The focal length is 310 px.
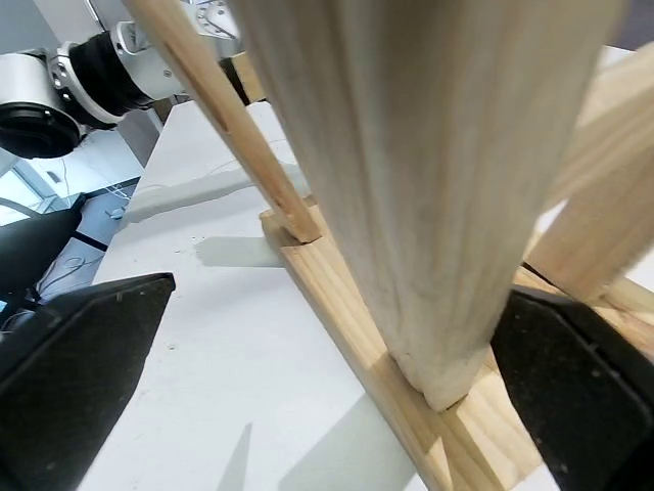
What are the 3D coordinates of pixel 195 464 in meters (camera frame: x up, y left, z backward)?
(-0.101, 0.065, -0.156)

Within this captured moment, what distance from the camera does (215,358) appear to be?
199 millimetres

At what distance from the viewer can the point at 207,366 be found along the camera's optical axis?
0.196 metres

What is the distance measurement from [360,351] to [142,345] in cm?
10.9

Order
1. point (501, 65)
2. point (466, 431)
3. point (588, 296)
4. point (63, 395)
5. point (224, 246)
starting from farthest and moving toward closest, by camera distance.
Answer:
point (224, 246) > point (588, 296) > point (466, 431) > point (63, 395) > point (501, 65)

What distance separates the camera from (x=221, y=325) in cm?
21.7

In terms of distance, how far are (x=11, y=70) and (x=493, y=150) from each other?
0.391 meters

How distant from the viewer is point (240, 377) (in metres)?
0.185

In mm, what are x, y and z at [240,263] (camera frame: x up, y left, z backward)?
(0, 71, -261)

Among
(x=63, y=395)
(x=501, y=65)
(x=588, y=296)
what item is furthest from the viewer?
(x=588, y=296)

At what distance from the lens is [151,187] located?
0.399 meters

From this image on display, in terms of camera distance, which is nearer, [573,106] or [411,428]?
[573,106]

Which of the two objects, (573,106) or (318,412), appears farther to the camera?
(318,412)

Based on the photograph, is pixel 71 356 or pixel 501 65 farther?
pixel 71 356

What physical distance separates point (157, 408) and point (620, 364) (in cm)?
20.8

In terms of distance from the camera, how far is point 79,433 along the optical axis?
6.3cm

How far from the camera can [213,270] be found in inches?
10.31

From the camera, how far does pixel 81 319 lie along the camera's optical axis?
0.209 ft

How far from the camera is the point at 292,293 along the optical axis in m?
0.225

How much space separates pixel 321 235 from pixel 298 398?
4.65 inches

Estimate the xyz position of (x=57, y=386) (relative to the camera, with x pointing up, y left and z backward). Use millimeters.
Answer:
(-23, 50, -58)

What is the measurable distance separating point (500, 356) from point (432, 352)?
0.056 ft

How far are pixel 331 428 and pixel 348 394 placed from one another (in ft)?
0.061
